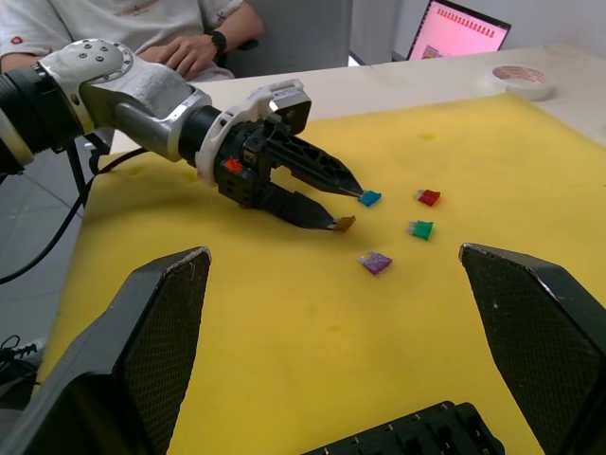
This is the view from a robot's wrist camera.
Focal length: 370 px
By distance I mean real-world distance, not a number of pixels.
The spot at pixel x=449, y=236 and the spot at pixel x=218, y=182 sit about 19 centimetres from each other.
From where the picture was taken, the spot at pixel x=334, y=430 is about 19 centimetres away.
The estimated depth of the spot at pixel x=208, y=147 from the camera is 28 centimetres.
The estimated depth of the spot at pixel x=218, y=182 from the camera is 30 centimetres.
In camera coordinates, the spot at pixel x=60, y=67 has a depth of 28 centimetres.
Between the spot at pixel x=60, y=67 and the spot at pixel x=208, y=147, the distance is 13 centimetres.
